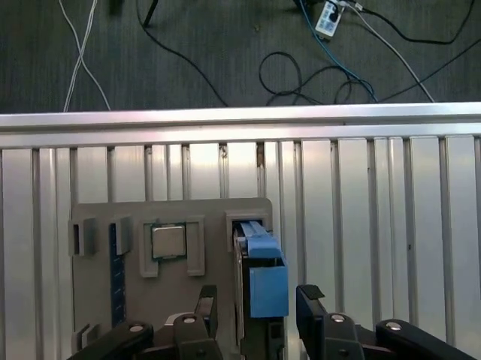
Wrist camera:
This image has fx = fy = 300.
**To narrow the gap between the small square chip located at [168, 241] and the disk located at [264, 282] by nudging only the disk located at [264, 282], which side of the disk located at [264, 282] do you touch, left or right, in the camera's view?**
Right.

**If a scanner read the photo column by column starting from the right, which would it reach first: the small square chip located at [168, 241] or the disk located at [264, 282]?**
The disk.

